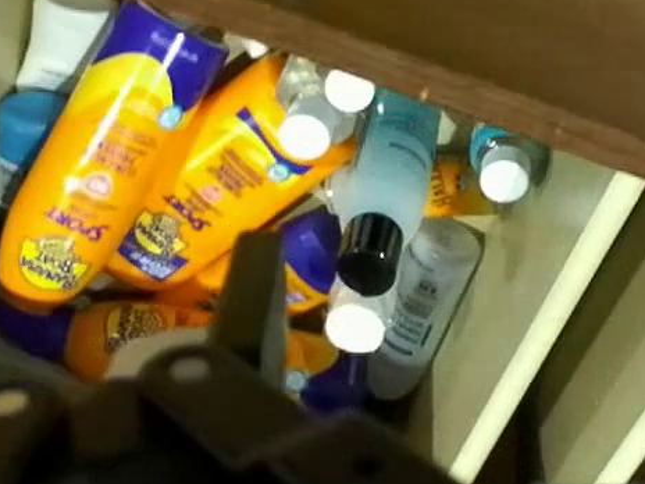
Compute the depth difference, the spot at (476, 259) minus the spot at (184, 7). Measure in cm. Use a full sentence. Measured from the camera, the spot at (476, 259) sits behind the spot at (184, 7) by 22.1 centimeters.
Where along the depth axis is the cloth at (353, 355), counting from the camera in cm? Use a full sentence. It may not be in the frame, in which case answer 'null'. null
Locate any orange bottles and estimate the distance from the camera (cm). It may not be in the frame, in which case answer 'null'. (100, 155), 50.2 centimeters
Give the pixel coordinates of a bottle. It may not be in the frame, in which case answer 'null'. (396, 167)
